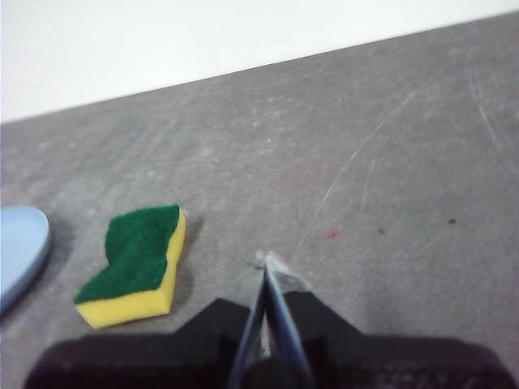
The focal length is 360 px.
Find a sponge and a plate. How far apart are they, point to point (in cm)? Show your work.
Sponge: at (139, 263), depth ≈ 28.2 cm
Plate: at (18, 251), depth ≈ 38.1 cm
Gap across the image ≈ 16.1 cm
Depth gap = 38.1 - 28.2 = 9.9 cm
Total distance = √(gap across the image² + depth gap²) = √(16.1² + 9.9²) = 18.9 cm
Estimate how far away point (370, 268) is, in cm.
26.5
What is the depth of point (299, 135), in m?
0.46
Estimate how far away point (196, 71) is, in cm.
76.8
